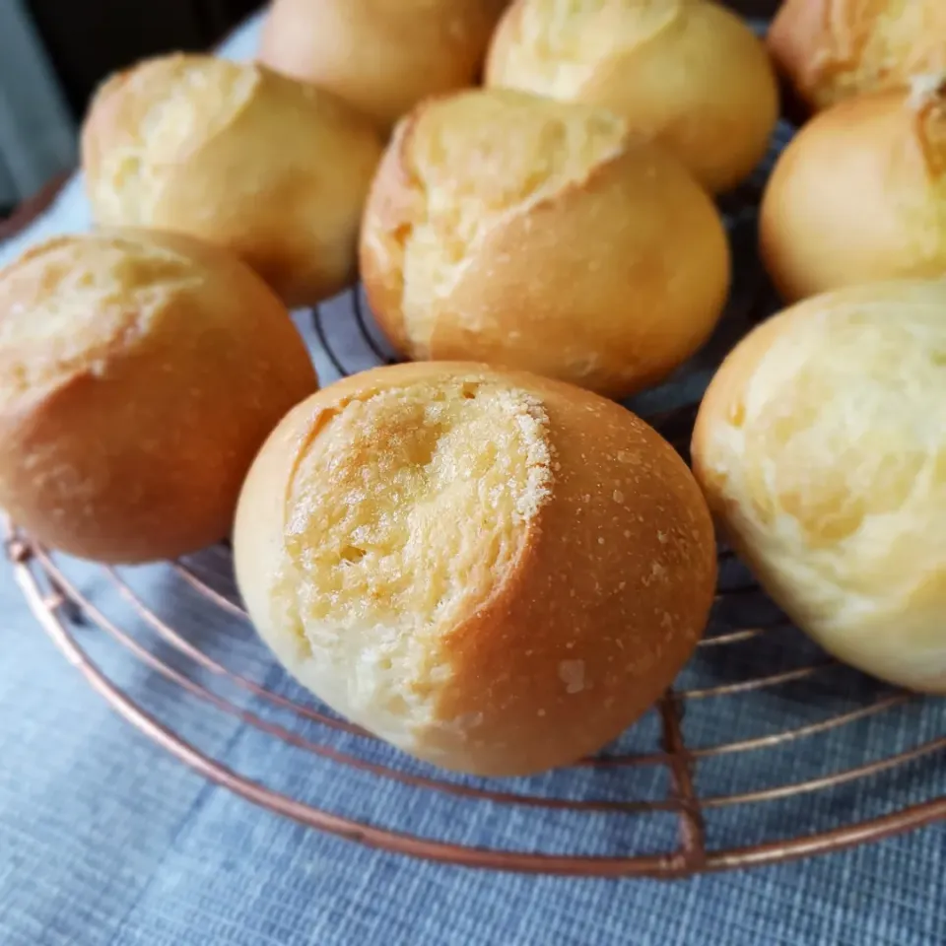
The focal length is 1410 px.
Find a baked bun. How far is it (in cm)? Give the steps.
Position in the image: (475, 561)
Opposite edges: (242, 506), (704, 620)
Apparent size = √((704 - 242)² + (620 - 506)²) = 476 px
True size ≈ 7.7 cm
Distance from the camera = focal length × true size / apparent size = 1410 × 7.7 / 476 = 22.8 cm
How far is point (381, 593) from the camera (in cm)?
22.6
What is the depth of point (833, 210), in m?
0.27
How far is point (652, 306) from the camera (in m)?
0.27
